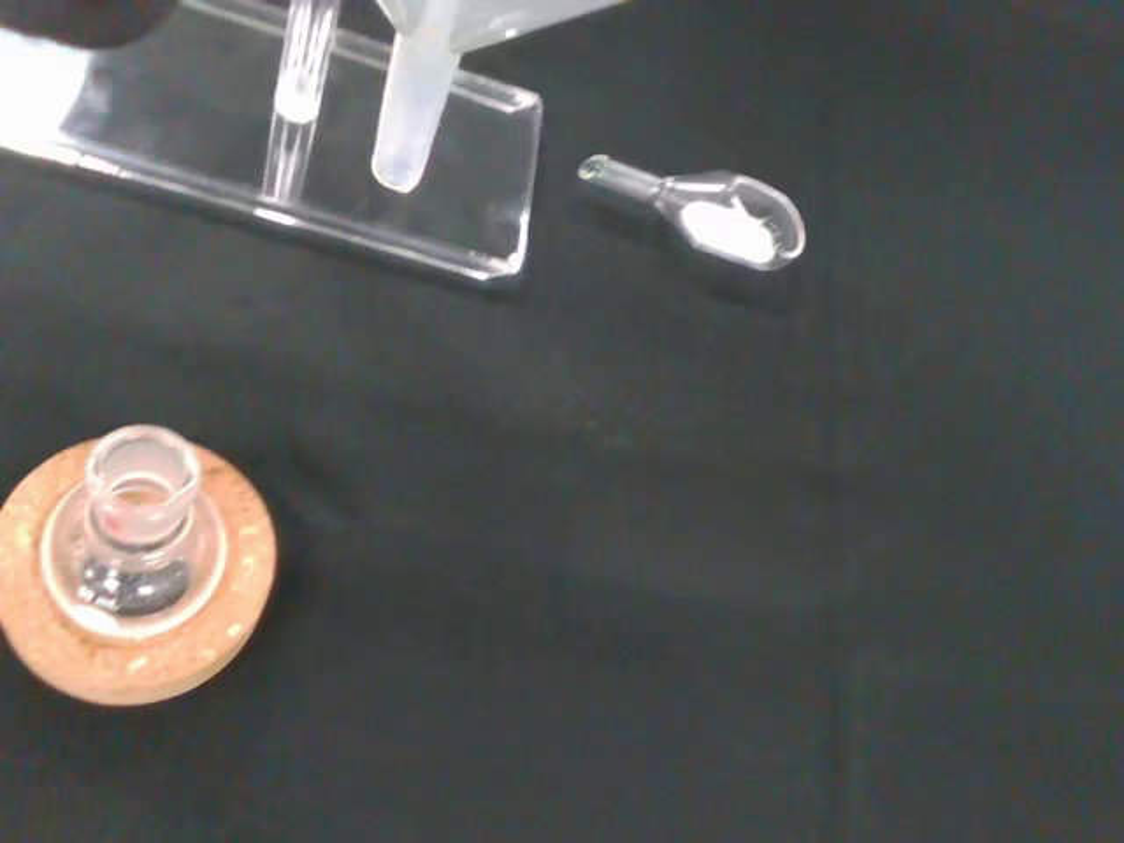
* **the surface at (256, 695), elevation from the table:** 0 mm
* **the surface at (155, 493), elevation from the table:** 76 mm
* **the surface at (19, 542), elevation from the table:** 29 mm
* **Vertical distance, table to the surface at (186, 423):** 0 mm
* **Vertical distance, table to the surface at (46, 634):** 29 mm
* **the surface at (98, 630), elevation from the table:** 31 mm
